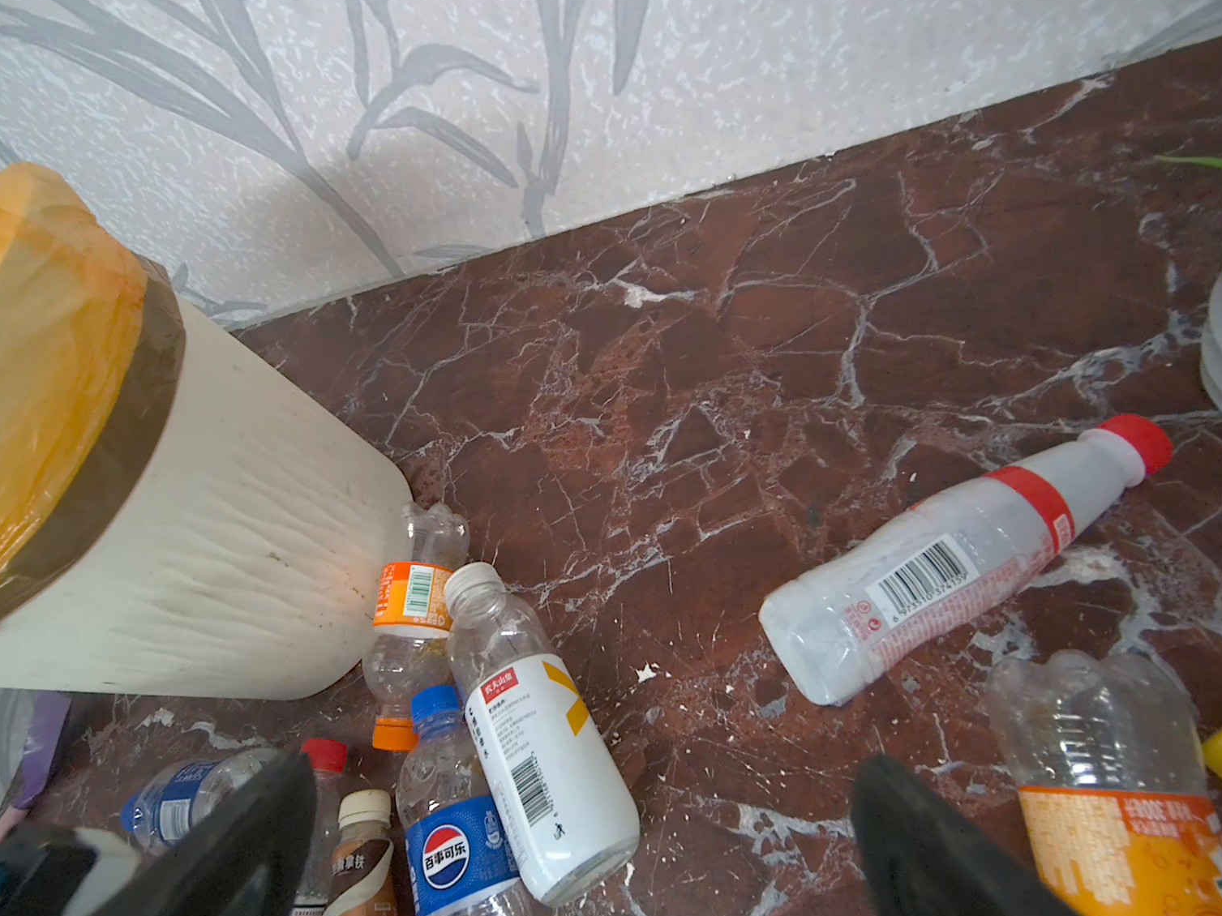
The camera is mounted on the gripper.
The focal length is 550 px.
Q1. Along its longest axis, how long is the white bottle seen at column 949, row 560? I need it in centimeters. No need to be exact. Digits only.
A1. 21

